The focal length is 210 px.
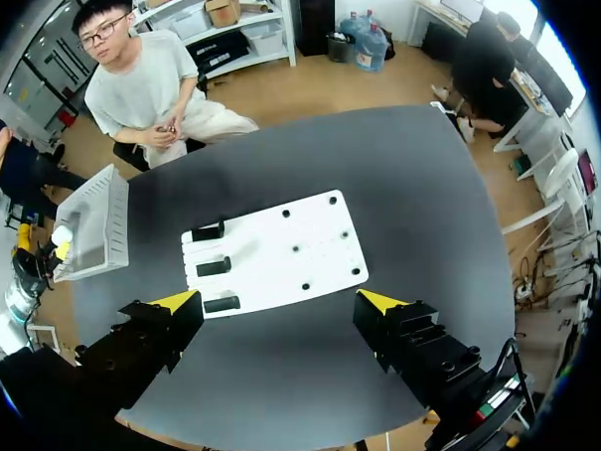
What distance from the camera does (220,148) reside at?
40.1 cm

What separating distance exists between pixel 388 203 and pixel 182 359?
477 mm

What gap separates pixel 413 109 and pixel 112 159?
229.0 cm

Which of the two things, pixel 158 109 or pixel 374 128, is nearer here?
pixel 374 128

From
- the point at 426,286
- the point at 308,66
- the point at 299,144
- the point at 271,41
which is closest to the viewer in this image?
the point at 426,286

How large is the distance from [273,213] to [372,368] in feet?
1.036

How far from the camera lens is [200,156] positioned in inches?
15.72

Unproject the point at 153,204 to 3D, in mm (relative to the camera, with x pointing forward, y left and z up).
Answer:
(375, 318, 45)

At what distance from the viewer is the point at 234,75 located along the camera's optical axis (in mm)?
1513

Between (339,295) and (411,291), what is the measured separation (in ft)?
0.419

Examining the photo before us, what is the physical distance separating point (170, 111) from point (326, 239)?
32.65 inches

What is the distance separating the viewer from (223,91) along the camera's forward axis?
1459mm

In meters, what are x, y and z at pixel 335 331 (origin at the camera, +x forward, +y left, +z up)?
(0.299, -0.057, -0.167)

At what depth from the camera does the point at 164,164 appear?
40.2 centimetres

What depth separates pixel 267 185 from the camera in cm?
37.0

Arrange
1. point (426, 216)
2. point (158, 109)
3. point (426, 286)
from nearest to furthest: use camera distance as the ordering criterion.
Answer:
point (426, 286) < point (426, 216) < point (158, 109)

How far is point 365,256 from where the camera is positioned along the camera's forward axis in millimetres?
329

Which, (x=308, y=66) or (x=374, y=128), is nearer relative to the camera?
(x=374, y=128)

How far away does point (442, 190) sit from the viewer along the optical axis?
35.4cm

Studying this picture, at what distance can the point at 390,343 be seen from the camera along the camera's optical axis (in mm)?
74

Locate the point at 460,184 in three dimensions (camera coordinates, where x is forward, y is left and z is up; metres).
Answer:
(0.356, -0.352, 0.086)

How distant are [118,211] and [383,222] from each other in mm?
548

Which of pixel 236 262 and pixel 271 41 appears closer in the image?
pixel 236 262
